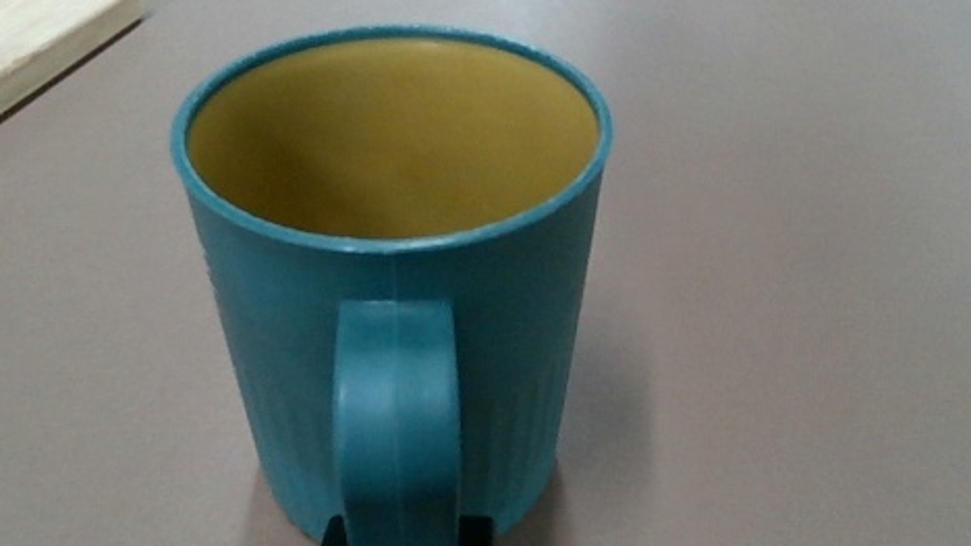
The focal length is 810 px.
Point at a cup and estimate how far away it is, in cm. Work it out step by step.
Location: (393, 183)
Edges: (360, 29), (503, 530)
Span in pixels = sqrt((503 - 360)**2 + (530 - 29)**2) = 521 px
Real span ~ 11.2 cm
Depth = focal length * real span / span in pixels = 810 * 11.2 / 521 = 17.4 cm
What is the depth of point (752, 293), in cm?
25.8
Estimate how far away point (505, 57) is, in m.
0.17
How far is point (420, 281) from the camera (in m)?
0.12
